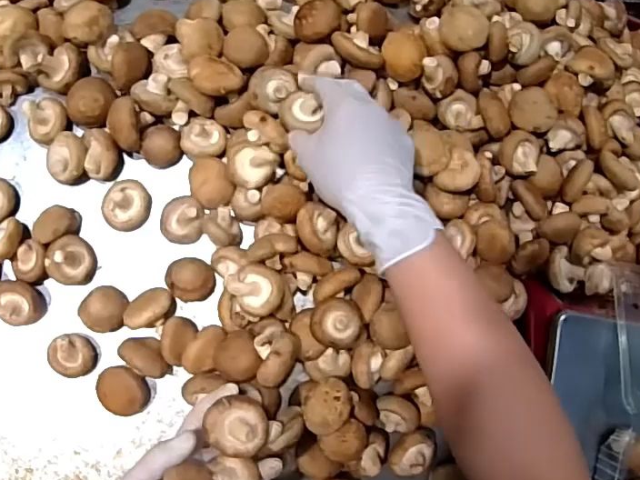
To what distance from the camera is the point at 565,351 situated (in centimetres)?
42.2

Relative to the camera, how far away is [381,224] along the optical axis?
1.183ft

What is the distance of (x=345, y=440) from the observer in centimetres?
44.4

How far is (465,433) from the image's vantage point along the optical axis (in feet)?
1.05

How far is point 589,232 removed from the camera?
0.46 metres

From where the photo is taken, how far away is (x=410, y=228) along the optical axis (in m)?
0.36

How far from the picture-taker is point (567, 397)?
0.42 meters

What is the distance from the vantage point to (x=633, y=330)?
16.67 inches
